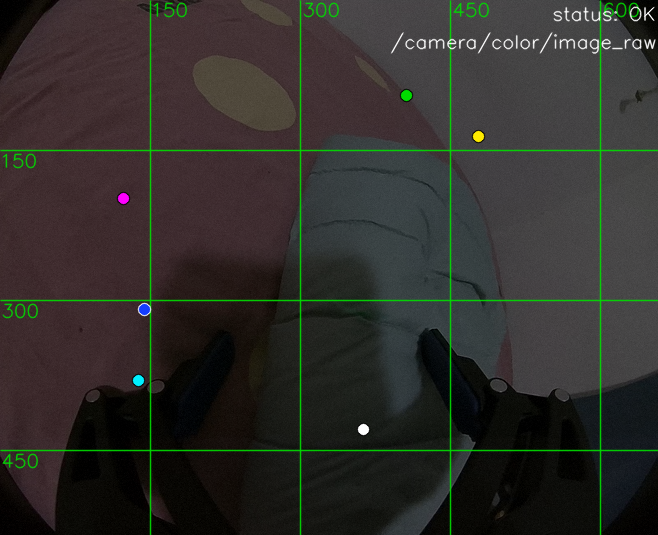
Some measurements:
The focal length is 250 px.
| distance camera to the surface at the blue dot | 9.0 centimeters |
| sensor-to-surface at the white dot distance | 8.9 centimeters |
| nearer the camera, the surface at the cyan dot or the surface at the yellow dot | The surface at the cyan dot |
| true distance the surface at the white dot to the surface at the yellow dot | 78.2 centimeters |
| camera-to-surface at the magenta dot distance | 9.4 centimeters |
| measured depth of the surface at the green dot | 55.8 centimeters |
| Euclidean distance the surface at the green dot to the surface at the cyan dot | 76.6 centimeters |
